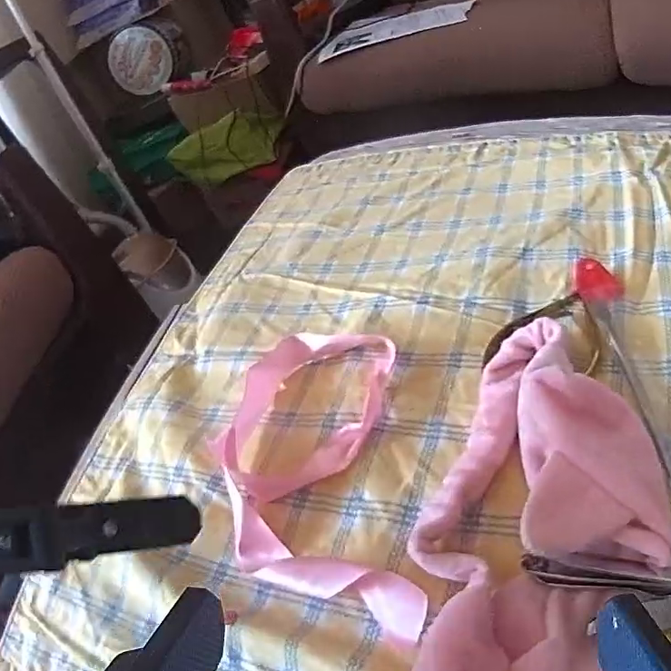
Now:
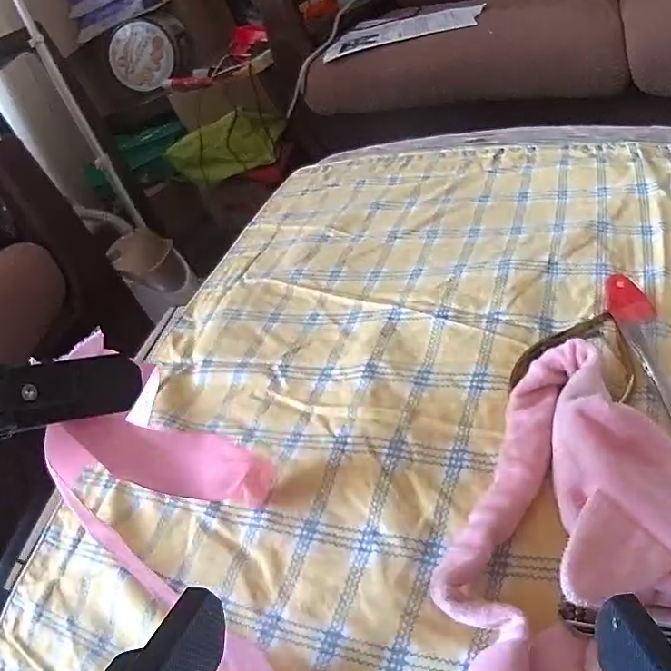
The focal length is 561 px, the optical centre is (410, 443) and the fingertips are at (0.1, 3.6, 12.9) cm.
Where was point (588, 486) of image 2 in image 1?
[547, 448]
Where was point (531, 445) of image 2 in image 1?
[500, 415]
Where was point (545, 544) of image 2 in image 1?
[513, 504]
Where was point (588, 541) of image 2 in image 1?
[546, 497]
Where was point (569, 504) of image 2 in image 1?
[531, 465]
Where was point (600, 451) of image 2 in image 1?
[557, 416]
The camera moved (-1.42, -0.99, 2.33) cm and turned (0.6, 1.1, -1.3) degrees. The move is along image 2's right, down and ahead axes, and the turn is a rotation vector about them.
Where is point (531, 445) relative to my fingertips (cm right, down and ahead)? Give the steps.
In image 1: (500, 415)
Lens distortion: small
Without the rotation = (500, 415) rotated by (-0.6, -1.1, 1.3) degrees = (489, 423)
Parallax in x = 489 − 531 = -42 px
Pixels from centre = 489 − 410 = 79 px
Depth = (focal length × move right − pixels from centre × move ahead) ÷ parallax = (561 × (-1.42) − 79 × 2.33) ÷ (-42) = (-796.62 − 184.07) ÷ (-42) = -980.69 ÷ (-42) = 23.3 cm
Right of the camera ≈ 5.2 cm
Down from the camera ≈ 0.1 cm
Offset = (right, down, depth) − fingertips = (5.2, 0.1, 23.3) − (0.1, 3.6, 12.9) = (5.1, -3.5, 10.4) cm
Would closing now pinch that exact spot? no
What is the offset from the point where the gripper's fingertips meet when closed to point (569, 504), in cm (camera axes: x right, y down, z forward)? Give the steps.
In image 1: (531, 465)
Lens distortion: small
Without the rotation = (531, 465) rotated by (-0.6, -1.1, 1.3) degrees = (519, 473)
Parallax in x = 519 − 569 = -50 px
Pixels from centre = 519 − 410 = 109 px
Depth = (focal length × move right − pixels from centre × move ahead) ÷ parallax = (561 × (-1.42) − 109 × 2.33) ÷ (-50) = (-796.62 − 253.97) ÷ (-50) = -1050.59 ÷ (-50) = 21.0 cm
Right of the camera ≈ 6.2 cm
Down from the camera ≈ 2.3 cm
Offset = (right, down, depth) − fingertips = (6.2, 2.3, 21.0) − (0.1, 3.6, 12.9) = (6.1, -1.3, 8.1) cm
Would closing now pinch that exact spot? no
